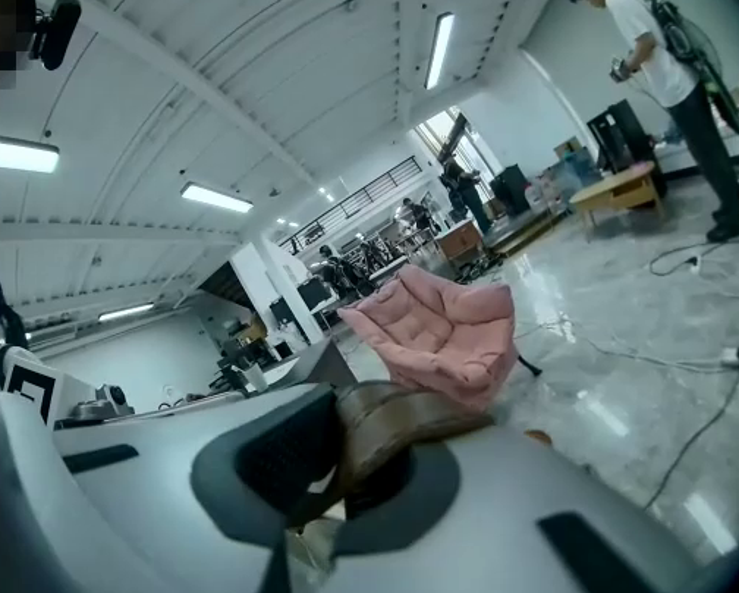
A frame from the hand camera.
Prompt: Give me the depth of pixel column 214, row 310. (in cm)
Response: 430

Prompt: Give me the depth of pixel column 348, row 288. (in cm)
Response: 321

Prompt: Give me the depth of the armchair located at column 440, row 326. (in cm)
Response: 127

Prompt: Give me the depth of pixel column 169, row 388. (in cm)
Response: 330

